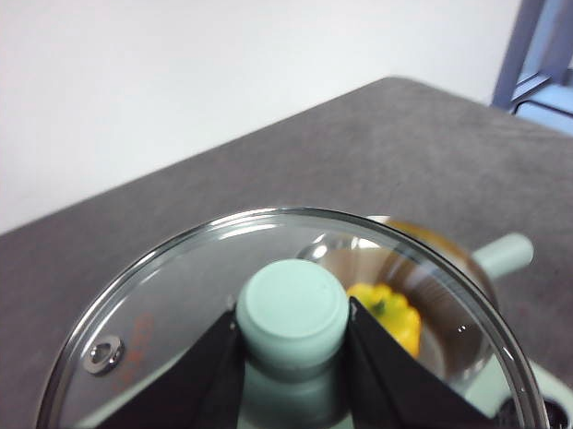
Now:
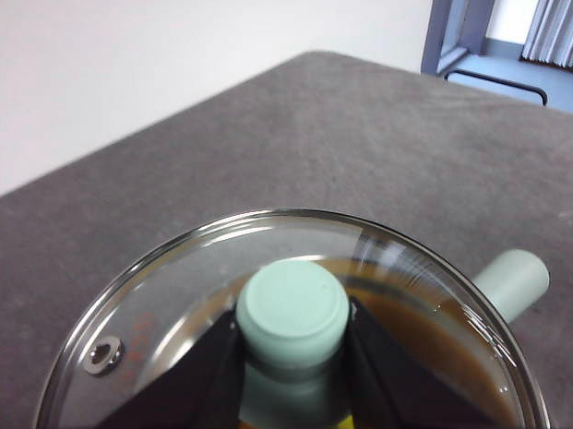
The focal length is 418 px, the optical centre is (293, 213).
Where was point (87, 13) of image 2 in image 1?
[232, 45]
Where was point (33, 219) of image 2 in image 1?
[181, 186]
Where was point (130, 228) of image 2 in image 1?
[246, 200]
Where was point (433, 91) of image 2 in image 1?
[493, 121]
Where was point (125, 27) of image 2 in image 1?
[255, 55]
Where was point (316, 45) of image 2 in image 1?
[396, 72]
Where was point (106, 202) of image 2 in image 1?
[229, 181]
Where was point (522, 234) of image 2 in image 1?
[543, 241]
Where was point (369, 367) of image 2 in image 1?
on the gripper
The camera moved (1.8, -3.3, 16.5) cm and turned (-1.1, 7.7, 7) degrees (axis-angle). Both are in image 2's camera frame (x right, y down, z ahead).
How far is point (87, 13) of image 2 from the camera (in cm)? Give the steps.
Match in image 1: (232, 45)
Lens distortion: small
Without the rotation = (232, 45) rotated by (1.1, -7.7, -7) degrees = (151, 42)
Parallax in x = 151 - 87 = 64 px
Pixels from centre = 151 - 293 = -142 px
Depth = (focal length · move right - pixels from centre · move ahead) / parallax = (418 · 1.8 - (-142) · 16.5) / 64 = (752.4 - (-2343)) / 64 = 3095.4 / 64 = 48.4 cm
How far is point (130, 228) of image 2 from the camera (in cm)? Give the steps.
Match in image 1: (246, 200)
Lens distortion: small
Without the rotation = (246, 200) rotated by (1.1, -7.7, -7) degrees = (186, 201)
Parallax in x = 186 - 130 = 56 px
Pixels from centre = 186 - 293 = -107 px
Depth = (focal length · move right - pixels from centre · move ahead) / parallax = (418 · 1.8 - (-107) · 16.5) / 56 = (752.4 - (-1765.5)) / 56 = 2517.9 / 56 = 45.0 cm
